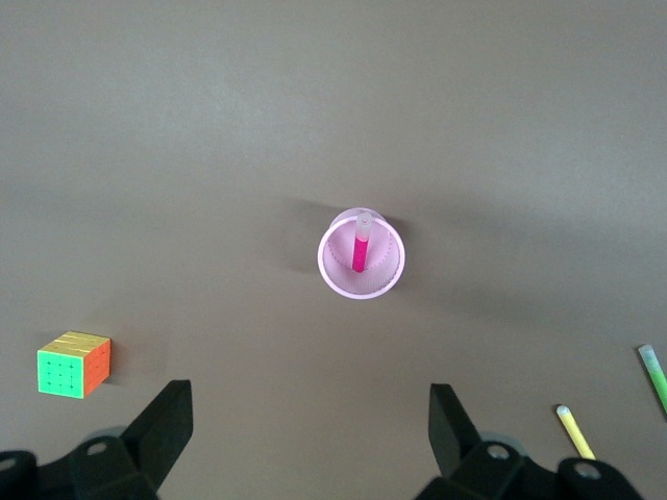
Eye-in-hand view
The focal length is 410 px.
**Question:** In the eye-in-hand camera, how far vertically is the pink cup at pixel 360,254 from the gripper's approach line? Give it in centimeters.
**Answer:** 3.6 cm up

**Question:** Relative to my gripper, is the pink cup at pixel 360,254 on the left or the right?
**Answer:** right

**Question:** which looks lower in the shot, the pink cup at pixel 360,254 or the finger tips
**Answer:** the finger tips

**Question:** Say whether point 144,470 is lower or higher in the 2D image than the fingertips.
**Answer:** lower

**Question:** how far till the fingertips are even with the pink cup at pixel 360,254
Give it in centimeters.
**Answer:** roughly 29.6 cm

